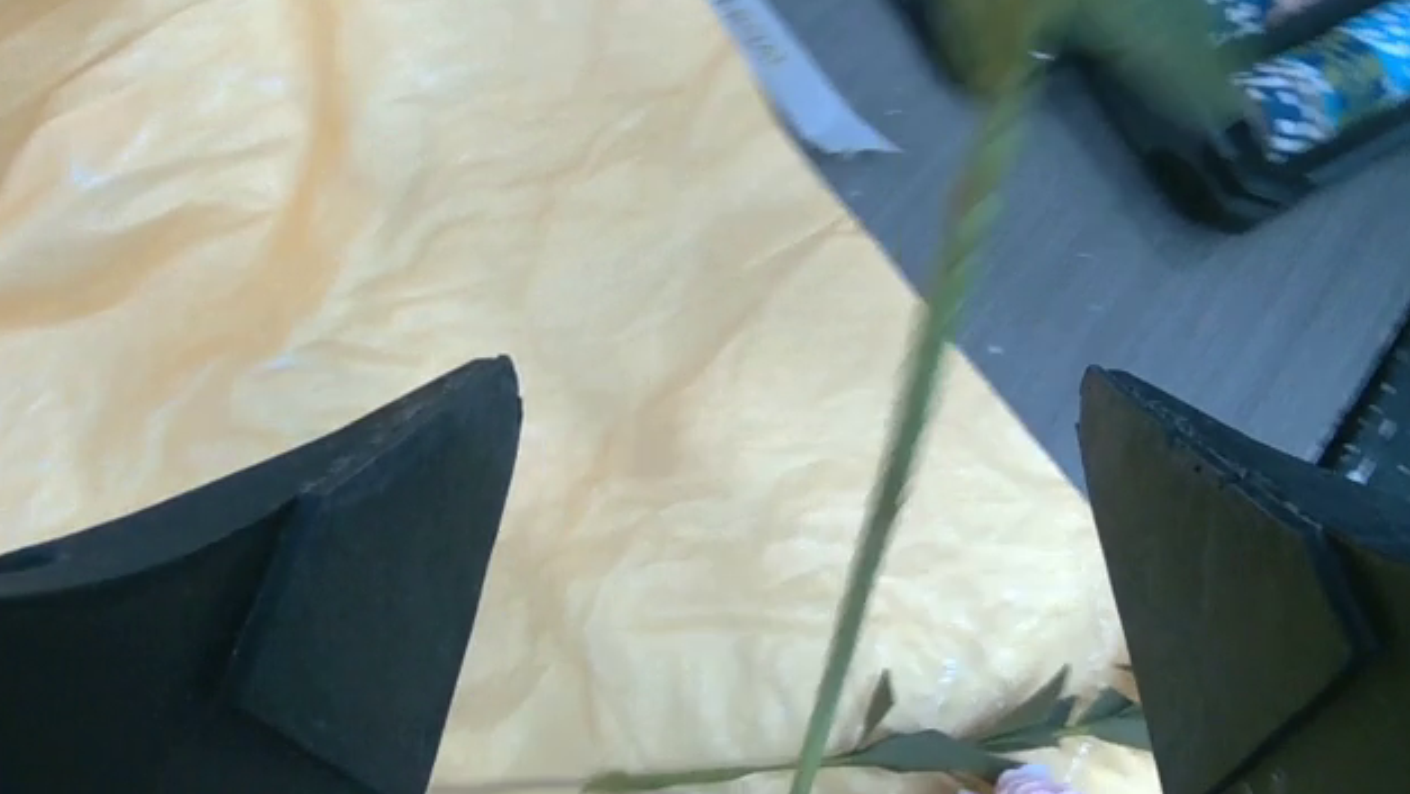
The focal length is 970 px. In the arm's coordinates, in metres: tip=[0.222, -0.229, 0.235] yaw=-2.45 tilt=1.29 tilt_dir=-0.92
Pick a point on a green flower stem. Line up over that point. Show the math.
Green flower stem: at (842, 655)
Spot straight below the gripper: (719, 562)
Offset right in the picture ≈ 0.044 m
Offset up in the picture ≈ -0.031 m
Picture right, in the arm's axes = (cos(yaw), sin(yaw)) = (cos(-2.45), sin(-2.45)) = (-0.770, -0.638)
Picture up, in the arm's axes = (-sin(yaw), cos(yaw)) = (0.638, -0.770)
Move = offset right * picture right + offset up * picture up = 0.044 * (-0.770, -0.638) + (-0.031) * (0.638, -0.770) = (-0.054, -0.004) m
Goal = tip + move = (0.222, -0.229) + (-0.054, -0.004) = (0.168, -0.233) m
Distance to move = sqrt((-0.054)^2 + (-0.004)^2) = 0.054 m
Lined up before the move (within 0.02 m)? 0.054 >= 0.02, so no
